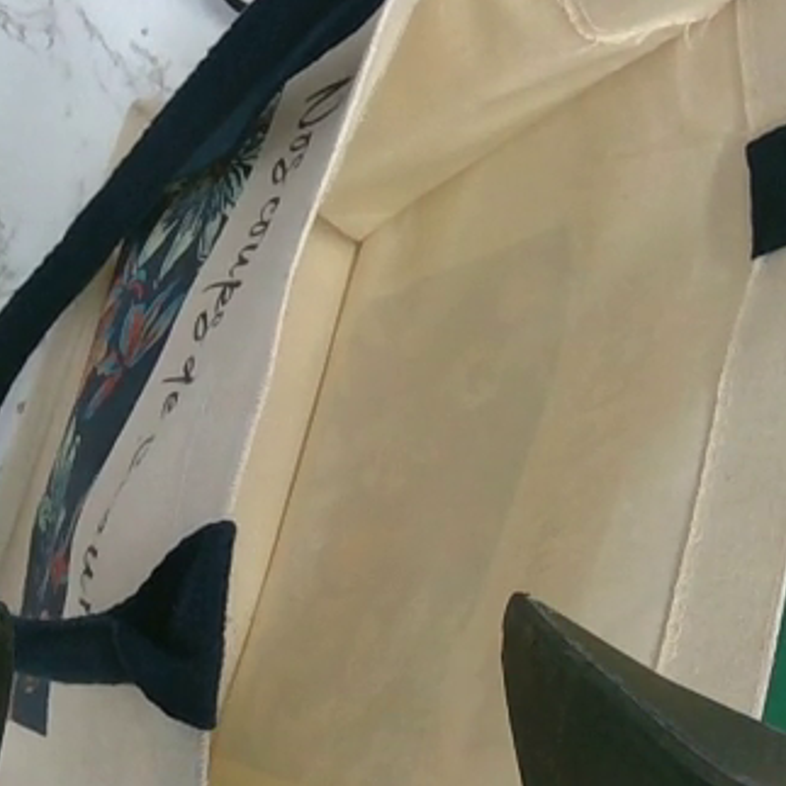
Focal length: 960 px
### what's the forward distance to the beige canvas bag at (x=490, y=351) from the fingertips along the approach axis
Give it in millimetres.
Approximately 207 mm

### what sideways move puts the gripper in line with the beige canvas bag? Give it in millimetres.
92 mm to the right

